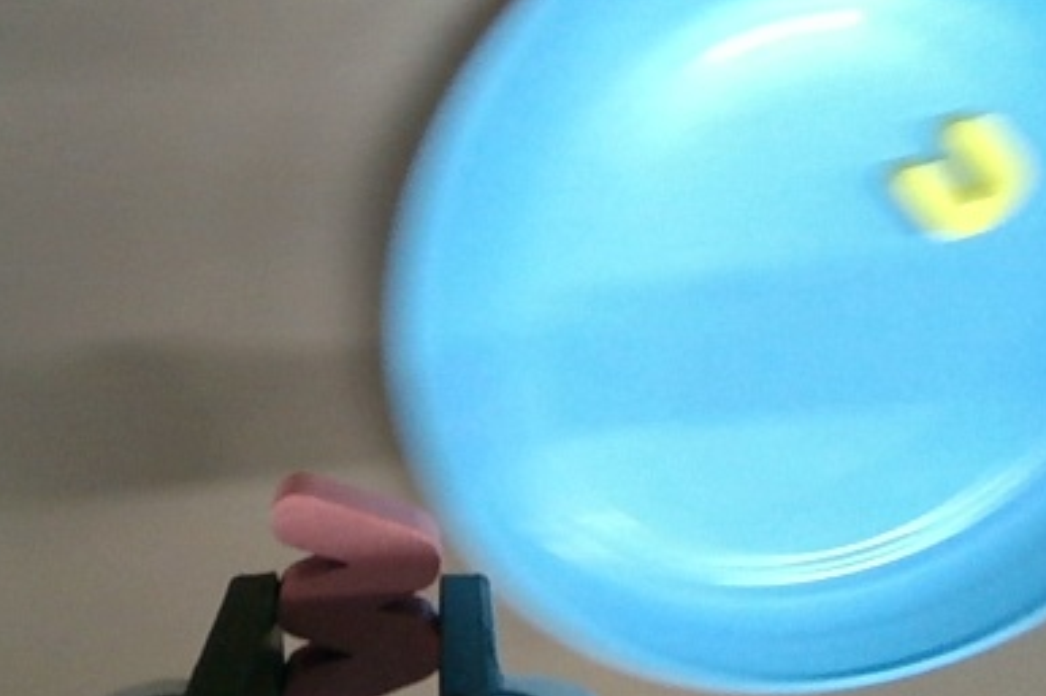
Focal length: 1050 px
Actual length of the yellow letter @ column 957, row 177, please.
I'd put the yellow letter @ column 957, row 177 at 0.029 m.
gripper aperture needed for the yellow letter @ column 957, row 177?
About 0.020 m.
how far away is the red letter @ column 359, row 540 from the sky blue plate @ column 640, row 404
Roughly 0.113 m in a straight line.
